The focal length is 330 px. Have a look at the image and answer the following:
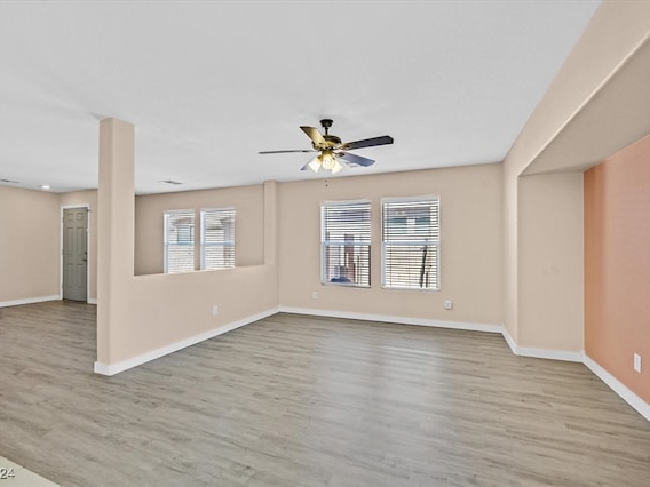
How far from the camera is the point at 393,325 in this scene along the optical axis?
5.24 meters

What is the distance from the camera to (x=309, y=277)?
6.02 m

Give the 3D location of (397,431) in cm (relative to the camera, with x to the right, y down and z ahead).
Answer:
(50, 129, 229)

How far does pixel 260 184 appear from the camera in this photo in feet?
20.8

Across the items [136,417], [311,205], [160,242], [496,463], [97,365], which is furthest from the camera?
[160,242]

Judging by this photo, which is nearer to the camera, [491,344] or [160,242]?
[491,344]

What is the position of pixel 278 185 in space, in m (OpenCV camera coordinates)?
(-0.88, -1.09, 6.22)

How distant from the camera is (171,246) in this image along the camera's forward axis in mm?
7314

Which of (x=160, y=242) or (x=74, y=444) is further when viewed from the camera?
(x=160, y=242)

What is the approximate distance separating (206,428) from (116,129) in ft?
9.23

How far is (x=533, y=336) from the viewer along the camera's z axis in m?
3.85

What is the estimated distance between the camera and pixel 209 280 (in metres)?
4.55

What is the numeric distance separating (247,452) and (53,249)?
7779 millimetres

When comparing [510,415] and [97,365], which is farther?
[97,365]

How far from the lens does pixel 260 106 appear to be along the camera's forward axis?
9.34 ft

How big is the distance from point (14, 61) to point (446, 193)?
493 centimetres

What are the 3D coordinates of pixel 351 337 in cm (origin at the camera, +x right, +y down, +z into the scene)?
(36, 129, 455)

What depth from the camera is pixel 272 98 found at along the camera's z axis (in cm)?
268

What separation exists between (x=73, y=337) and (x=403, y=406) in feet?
14.3

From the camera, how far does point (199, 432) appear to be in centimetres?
223

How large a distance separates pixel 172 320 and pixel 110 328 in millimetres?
787

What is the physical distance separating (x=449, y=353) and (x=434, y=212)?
2.21 m

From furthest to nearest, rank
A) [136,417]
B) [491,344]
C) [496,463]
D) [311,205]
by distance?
[311,205] > [491,344] > [136,417] > [496,463]
